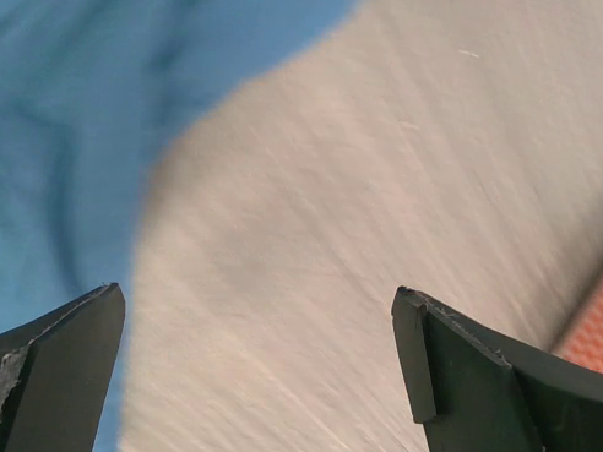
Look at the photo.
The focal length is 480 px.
Of point column 244, row 177 and point column 483, row 217, the camera is closer to point column 244, row 177.
Of point column 454, row 381 and point column 259, row 317, the camera is closer to point column 454, row 381.
Of point column 400, row 154 and point column 170, row 268, the camera is closer to point column 170, row 268.
The camera's distance to point column 376, row 32 comes out to 11 inches.
The real-world distance between point column 400, row 154 and point column 170, row 268 is approximately 6 inches.
From point column 376, row 32 to point column 259, row 317 it is 7 inches.
